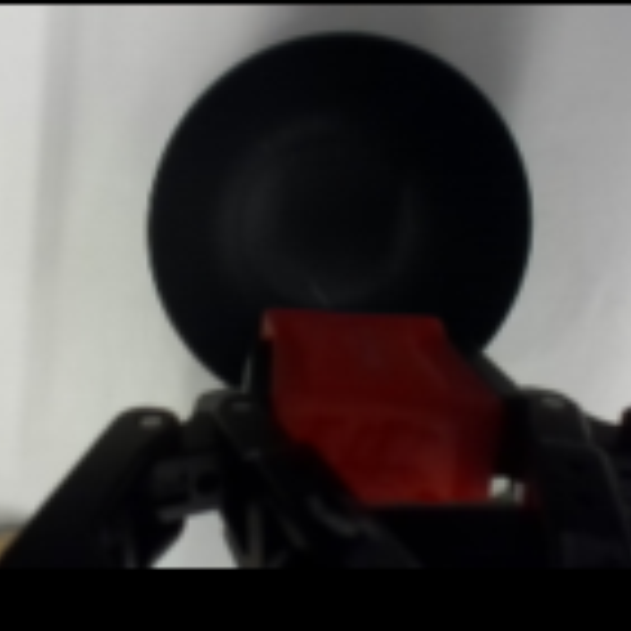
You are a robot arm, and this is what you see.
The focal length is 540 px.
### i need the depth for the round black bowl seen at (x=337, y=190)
Maybe 0.31 m.

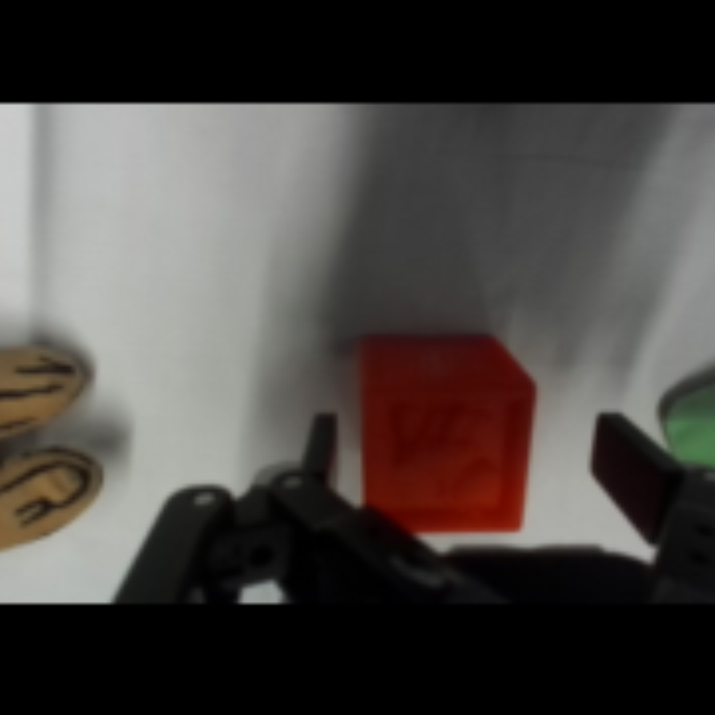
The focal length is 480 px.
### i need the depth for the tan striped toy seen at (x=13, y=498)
Maybe 0.17 m.

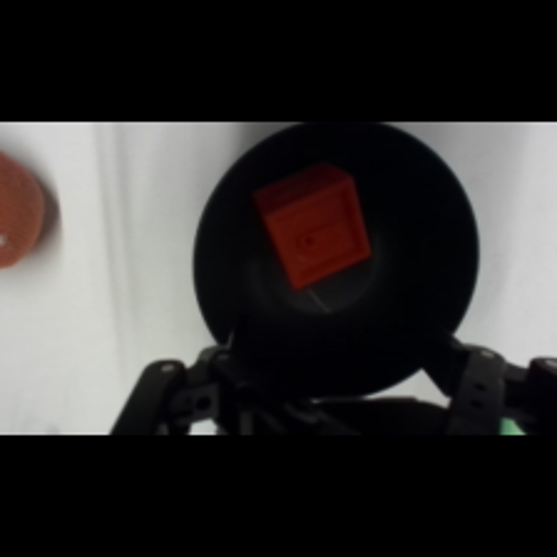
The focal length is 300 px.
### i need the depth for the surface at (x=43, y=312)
Maybe 0.25 m.

